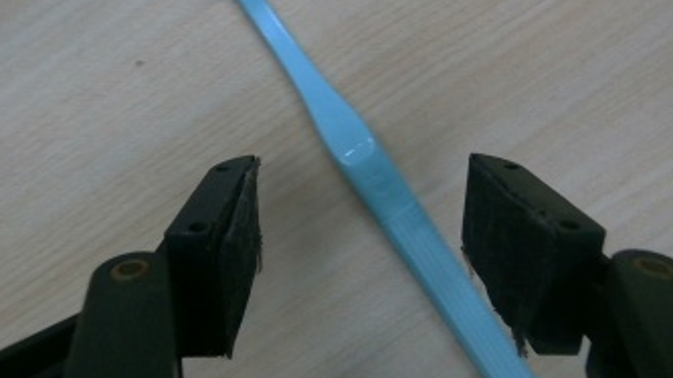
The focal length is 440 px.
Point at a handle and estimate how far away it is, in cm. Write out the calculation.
Position in the image: (354, 140)
Opposite edges: (340, 166), (375, 142)
Apparent span = √((375 − 340)² + (166 − 142)²) = 42 px
Physical span ≈ 1.2 cm
Depth = focal length × physical span ÷ apparent span = 440 × 1.2 ÷ 42 = 12.6 cm
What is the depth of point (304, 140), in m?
0.123
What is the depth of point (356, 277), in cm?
13.0
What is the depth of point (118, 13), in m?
0.114
